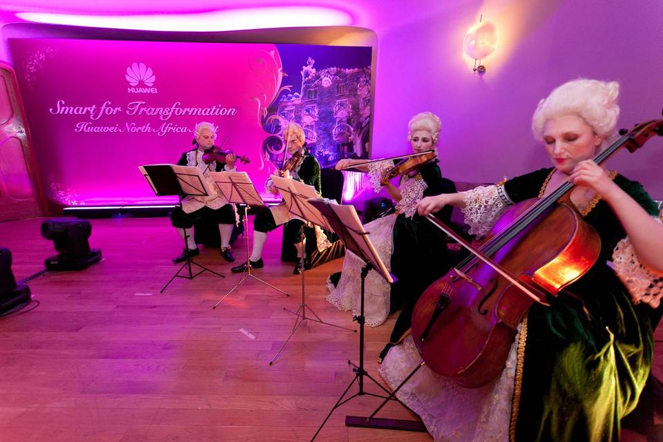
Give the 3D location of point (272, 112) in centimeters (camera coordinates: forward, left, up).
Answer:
(607, 108, 199)

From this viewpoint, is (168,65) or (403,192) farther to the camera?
(168,65)

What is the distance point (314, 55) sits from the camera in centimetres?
578

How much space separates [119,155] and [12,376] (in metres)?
4.77

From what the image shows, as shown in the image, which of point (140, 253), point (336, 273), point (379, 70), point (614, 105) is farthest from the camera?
point (379, 70)

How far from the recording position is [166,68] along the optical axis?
18.9 ft

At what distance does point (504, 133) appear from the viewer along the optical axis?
3.46 meters

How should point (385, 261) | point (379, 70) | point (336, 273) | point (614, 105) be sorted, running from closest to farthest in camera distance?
1. point (614, 105)
2. point (385, 261)
3. point (336, 273)
4. point (379, 70)

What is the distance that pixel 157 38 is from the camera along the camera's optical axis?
5879 millimetres

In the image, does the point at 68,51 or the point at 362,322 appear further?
the point at 68,51

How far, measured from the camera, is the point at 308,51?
5.77m

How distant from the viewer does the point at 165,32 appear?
5832 millimetres

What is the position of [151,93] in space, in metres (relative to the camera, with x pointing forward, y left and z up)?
(5.81, 3.15, 2.23)

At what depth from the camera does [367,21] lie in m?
5.25

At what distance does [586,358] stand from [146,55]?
272 inches

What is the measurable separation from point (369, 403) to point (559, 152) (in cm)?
158

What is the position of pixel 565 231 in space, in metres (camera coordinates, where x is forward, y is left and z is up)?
(1.19, -0.84, -0.04)

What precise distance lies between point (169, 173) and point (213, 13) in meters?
3.74

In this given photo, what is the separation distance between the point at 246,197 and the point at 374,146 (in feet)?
10.6

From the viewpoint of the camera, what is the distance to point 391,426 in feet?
5.58

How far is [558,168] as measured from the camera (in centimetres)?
139

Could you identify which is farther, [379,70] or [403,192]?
[379,70]

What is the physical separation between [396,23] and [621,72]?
3195 mm
